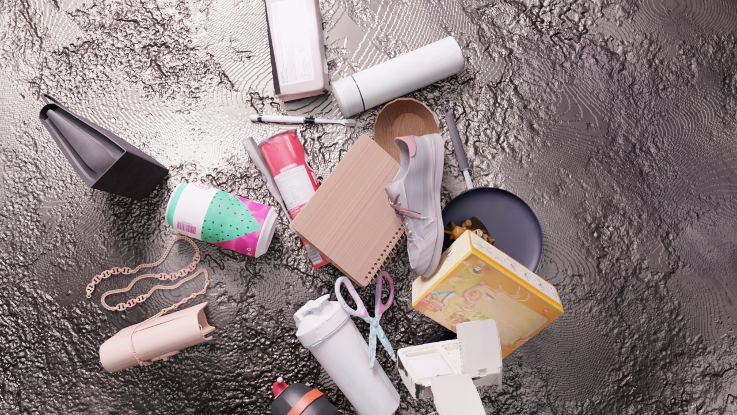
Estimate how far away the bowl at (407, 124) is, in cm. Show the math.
Opposite edges: (378, 144), (428, 107)
True size across the view ≈ 10.8 cm
Size in pixels = sqrt((428 - 378)^2 + (144 - 107)^2) = 62 px
Focal length ≈ 530 px
Depth = focal length * true size / size in pixels = 530 * 10.8 / 62 = 92.3 cm
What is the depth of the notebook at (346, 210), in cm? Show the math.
Opposite edges: (398, 162), (323, 255)
True size across the view ≈ 20.1 cm
Size in pixels = sqrt((398 - 323)^2 + (255 - 162)^2) = 119 px
Depth = focal length * true size / size in pixels = 530 * 20.1 / 119 = 89.5 cm
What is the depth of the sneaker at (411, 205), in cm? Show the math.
Opposite edges: (420, 135), (419, 276)
True size across the view ≈ 22.6 cm
Size in pixels = sqrt((420 - 419)^2 + (276 - 135)^2) = 141 px
Depth = focal length * true size / size in pixels = 530 * 22.6 / 141 = 85.0 cm
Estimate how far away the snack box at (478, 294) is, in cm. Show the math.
Opposite edges: (442, 253), (551, 323)
True size across the view ≈ 21.1 cm
Size in pixels = sqrt((551 - 442)^2 + (323 - 253)^2) = 130 px
Depth = focal length * true size / size in pixels = 530 * 21.1 / 130 = 86.0 cm
